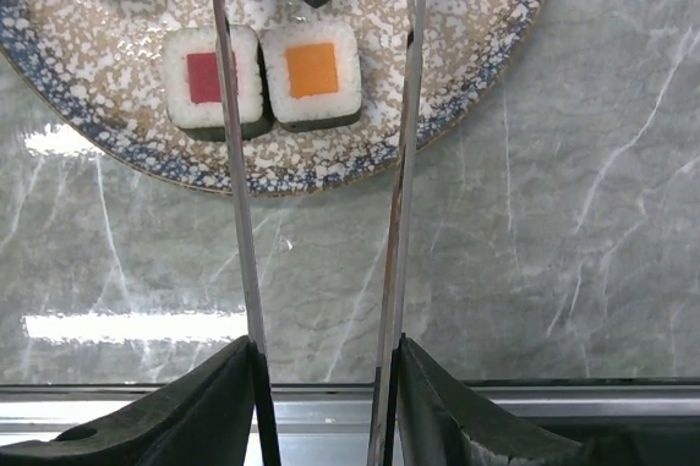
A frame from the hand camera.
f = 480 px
Which way to the speckled plate at <86, 54> from the tool tip, left or right?
A) left
B) right
Answer: A
would 7 centimetres of forward travel leave the gripper short of the speckled plate at <86, 54>
A) Yes
B) No
Answer: A
